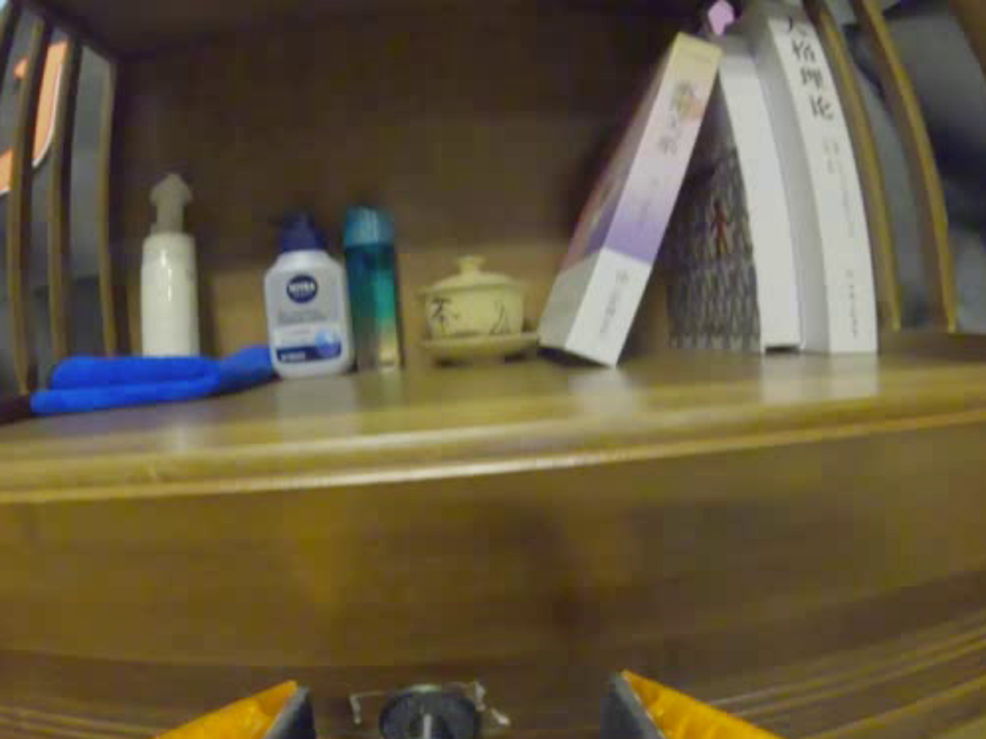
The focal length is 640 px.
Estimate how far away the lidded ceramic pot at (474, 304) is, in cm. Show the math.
Physical size ≈ 7.5 cm
Edge pixels: (424, 318), (527, 300)
Size in pixels = √((527 - 424)² + (318 - 300)²) = 105 px
Depth = focal length × physical size / size in pixels = 640 × 7.5 / 105 = 45.7 cm
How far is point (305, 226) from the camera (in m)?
0.473
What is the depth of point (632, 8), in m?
0.460
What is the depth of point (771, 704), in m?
0.174
